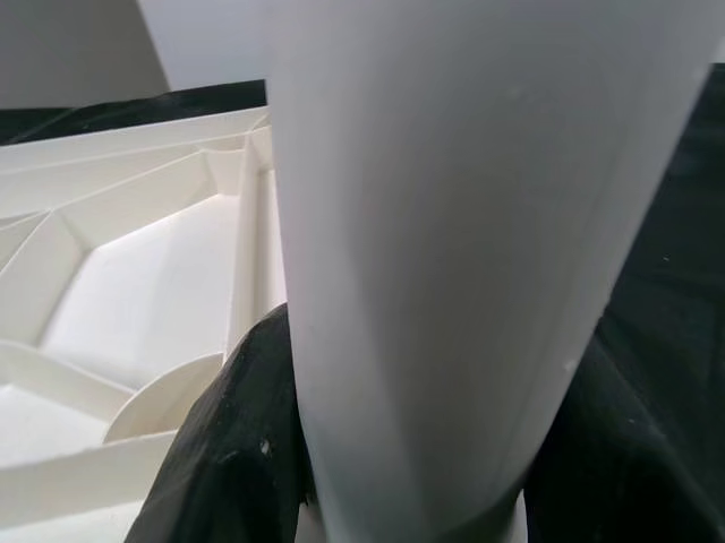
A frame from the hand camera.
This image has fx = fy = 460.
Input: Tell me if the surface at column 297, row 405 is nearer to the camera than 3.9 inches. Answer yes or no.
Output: yes
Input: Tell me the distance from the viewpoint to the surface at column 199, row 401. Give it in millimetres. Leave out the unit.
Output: 64
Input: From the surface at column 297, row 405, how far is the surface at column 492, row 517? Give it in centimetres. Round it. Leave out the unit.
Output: 3
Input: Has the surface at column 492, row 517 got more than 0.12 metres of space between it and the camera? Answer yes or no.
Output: no
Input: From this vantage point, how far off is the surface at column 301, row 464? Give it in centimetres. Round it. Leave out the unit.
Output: 6
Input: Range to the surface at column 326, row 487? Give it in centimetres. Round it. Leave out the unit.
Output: 6
